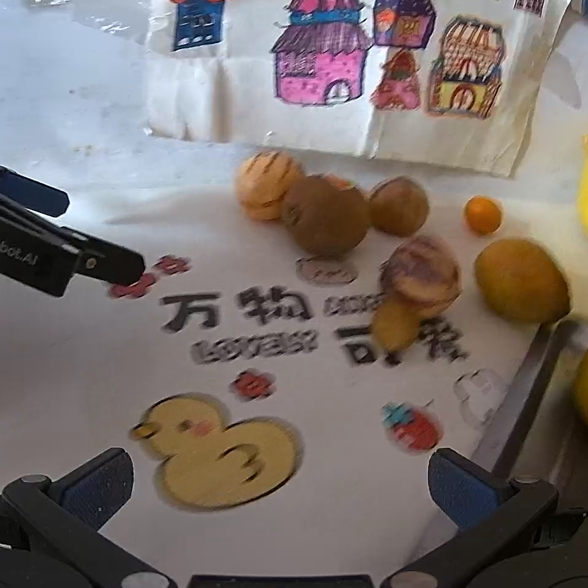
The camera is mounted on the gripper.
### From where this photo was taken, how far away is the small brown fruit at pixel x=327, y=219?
27.9 cm.

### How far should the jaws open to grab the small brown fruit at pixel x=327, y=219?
5.8 cm.

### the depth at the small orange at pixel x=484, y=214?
35.3 cm.

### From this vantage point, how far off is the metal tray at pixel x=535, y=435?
20.9 cm.

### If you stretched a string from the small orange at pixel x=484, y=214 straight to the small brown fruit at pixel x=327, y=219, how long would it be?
16.6 cm.

